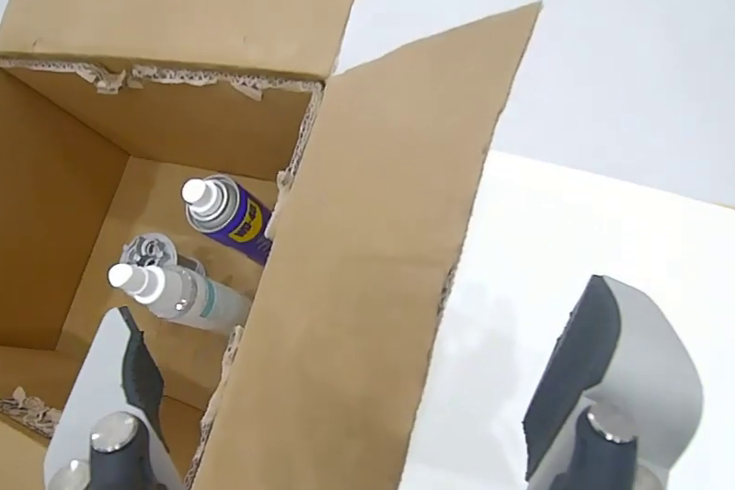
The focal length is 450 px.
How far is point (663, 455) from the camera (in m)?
0.075
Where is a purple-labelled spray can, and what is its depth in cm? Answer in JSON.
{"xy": [228, 216], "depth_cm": 30.7}
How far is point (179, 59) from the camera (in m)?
0.256
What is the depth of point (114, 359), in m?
0.098
